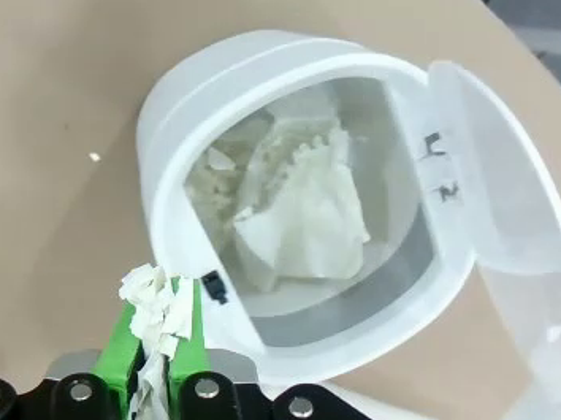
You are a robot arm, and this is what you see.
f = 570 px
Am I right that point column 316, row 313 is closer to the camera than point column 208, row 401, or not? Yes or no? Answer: no
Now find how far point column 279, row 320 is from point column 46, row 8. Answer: around 20.4cm
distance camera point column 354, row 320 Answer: around 26.2cm
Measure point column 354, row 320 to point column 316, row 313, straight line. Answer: around 1.9cm
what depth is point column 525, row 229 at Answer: around 15.0cm
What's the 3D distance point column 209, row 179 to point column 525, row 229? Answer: around 17.7cm
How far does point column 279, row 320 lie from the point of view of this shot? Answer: around 26.9cm
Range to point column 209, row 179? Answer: around 29.2cm
